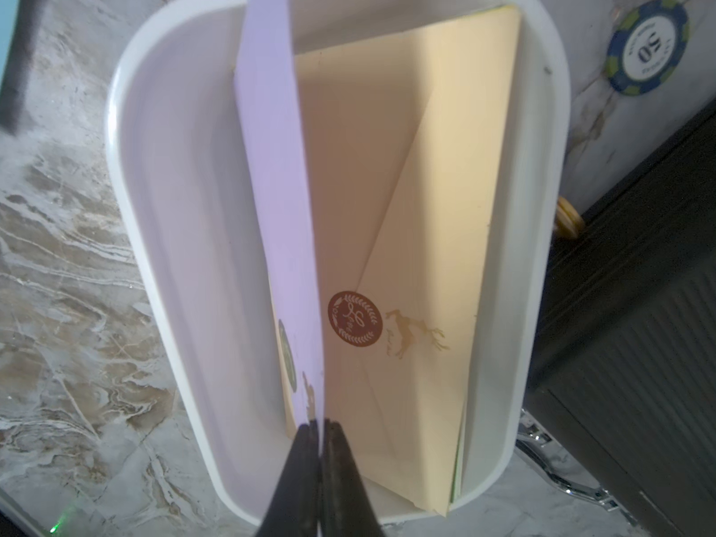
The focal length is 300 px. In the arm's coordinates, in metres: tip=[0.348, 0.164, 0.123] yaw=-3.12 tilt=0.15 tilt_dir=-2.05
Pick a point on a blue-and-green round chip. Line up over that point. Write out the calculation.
Blue-and-green round chip: at (650, 36)
Going straight down, the gripper lands at: (310, 293)
Offset right in the image: about 0.176 m
Offset up in the image: about 0.134 m
Image right, in the arm's axes = (cos(yaw), sin(yaw)) = (cos(-3.12), sin(-3.12)) = (-1.000, -0.022)
Image up, in the arm's axes = (-sin(yaw), cos(yaw)) = (0.022, -1.000)
Move = offset right * image right + offset up * image up = 0.176 * (-1.000, -0.022) + 0.134 * (0.022, -1.000) = (-0.173, -0.138) m
Target = tip + move = (0.348, 0.164) + (-0.173, -0.138) = (0.175, 0.026) m
Distance to move = sqrt((-0.173)^2 + (-0.138)^2) = 0.221 m
Lined up to begin with (within 0.02 m)? 0.221 >= 0.02, so no
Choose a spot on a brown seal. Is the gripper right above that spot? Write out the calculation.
Brown seal: at (352, 312)
Going straight down, the gripper lands at: (310, 293)
Offset right in the image: about 0.017 m
Offset up in the image: about 0.015 m, ignoring height (the point only appears below the landing spot because of the viewpoint)
Image right, in the arm's axes = (cos(yaw), sin(yaw)) = (cos(-3.12), sin(-3.12)) = (-1.000, -0.022)
Image up, in the arm's axes = (-sin(yaw), cos(yaw)) = (0.022, -1.000)
Move = offset right * image right + offset up * image up = 0.017 * (-1.000, -0.022) + 0.015 * (0.022, -1.000) = (-0.017, -0.015) m
Target = tip + move = (0.348, 0.164) + (-0.017, -0.015) = (0.331, 0.149) m
Distance to move = sqrt((-0.017)^2 + (-0.015)^2) = 0.023 m
Lined up (within 0.02 m)? 0.023 >= 0.02, so no
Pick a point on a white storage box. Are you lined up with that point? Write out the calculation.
White storage box: at (176, 62)
Going straight down, the gripper lands at: (310, 293)
Offset right in the image: about -0.049 m
Offset up in the image: about 0.108 m
Image right, in the arm's axes = (cos(yaw), sin(yaw)) = (cos(-3.12), sin(-3.12)) = (-1.000, -0.022)
Image up, in the arm's axes = (-sin(yaw), cos(yaw)) = (0.022, -1.000)
Move = offset right * image right + offset up * image up = -0.049 * (-1.000, -0.022) + 0.108 * (0.022, -1.000) = (0.051, -0.107) m
Target = tip + move = (0.348, 0.164) + (0.051, -0.107) = (0.399, 0.057) m
Distance to move = sqrt(0.051^2 + (-0.107)^2) = 0.119 m
Lined up (within 0.02 m)? 0.119 >= 0.02, so no
